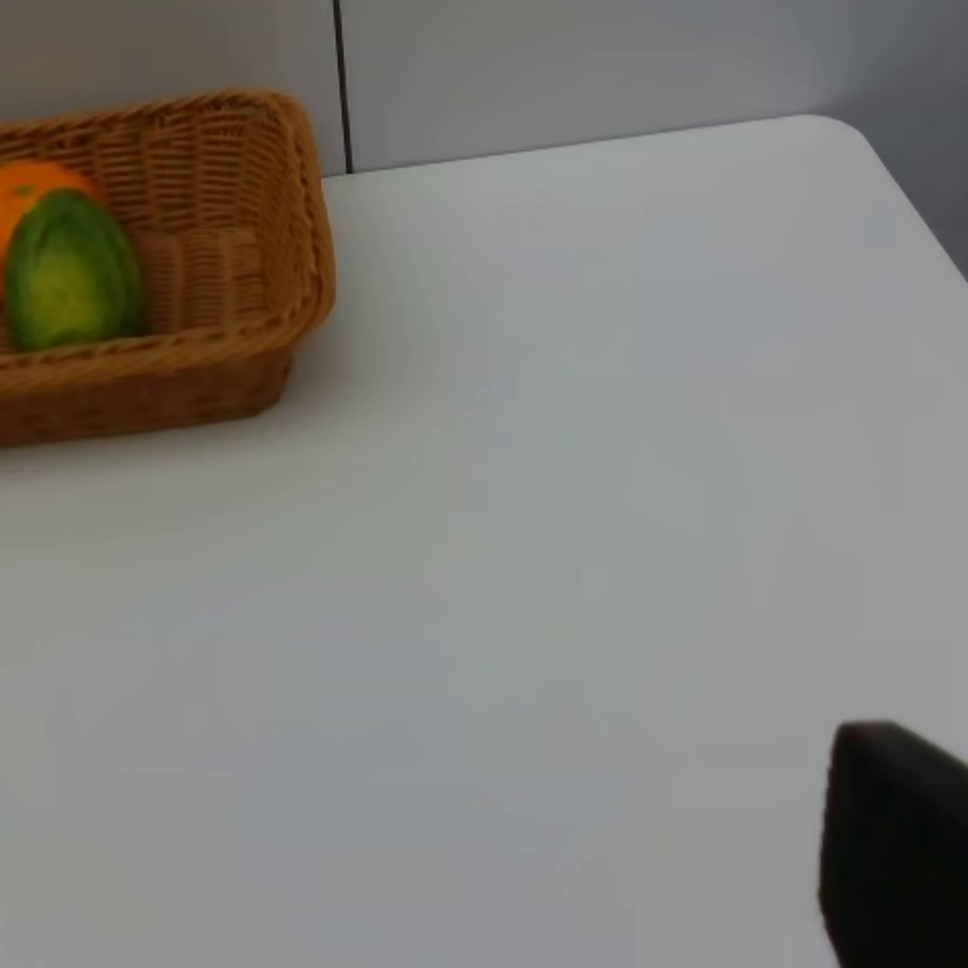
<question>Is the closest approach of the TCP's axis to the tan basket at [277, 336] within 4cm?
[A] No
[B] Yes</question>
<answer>A</answer>
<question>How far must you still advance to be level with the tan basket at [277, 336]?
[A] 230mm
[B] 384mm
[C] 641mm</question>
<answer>B</answer>
